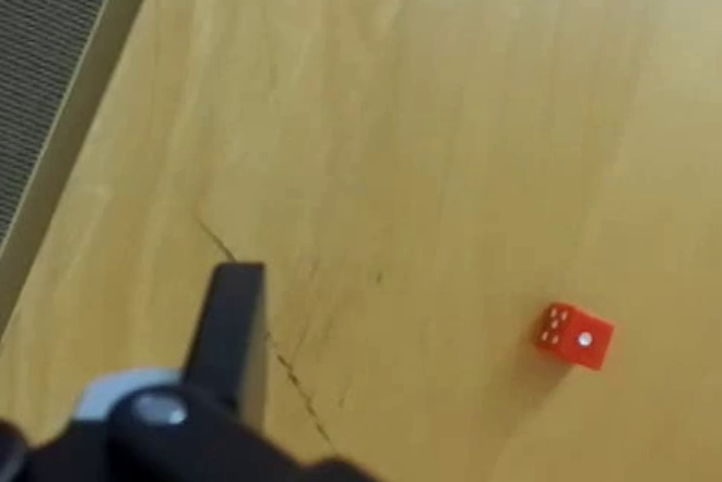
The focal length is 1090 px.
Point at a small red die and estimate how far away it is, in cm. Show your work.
Pixel: (577, 338)
Edges: (539, 323), (608, 350)
Apparent span = √((608 − 539)² + (350 − 323)²) = 74 px
Actual span ≈ 2.2 cm
Depth = focal length × actual span ÷ apparent span = 1090 × 2.2 ÷ 74 = 32.4 cm
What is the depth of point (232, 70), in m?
0.303
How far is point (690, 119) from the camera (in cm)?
33.9
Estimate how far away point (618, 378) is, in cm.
33.3
